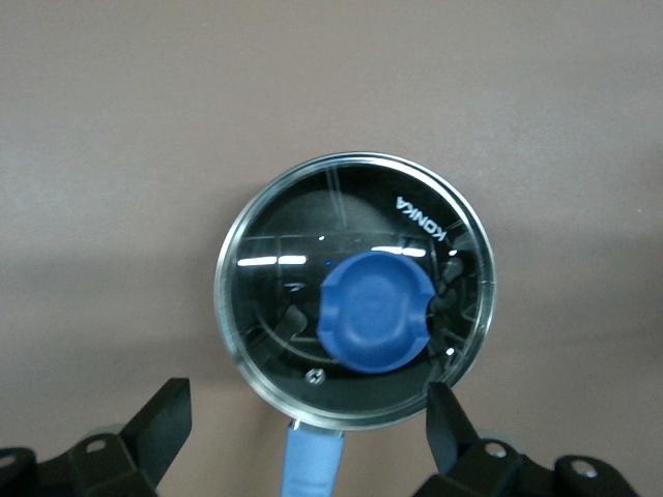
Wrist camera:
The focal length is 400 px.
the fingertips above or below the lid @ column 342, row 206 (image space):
below
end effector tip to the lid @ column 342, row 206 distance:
0.117 meters
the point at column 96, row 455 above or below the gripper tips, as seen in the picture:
below
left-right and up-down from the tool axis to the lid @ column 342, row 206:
right 0.015 meters, up 0.083 meters
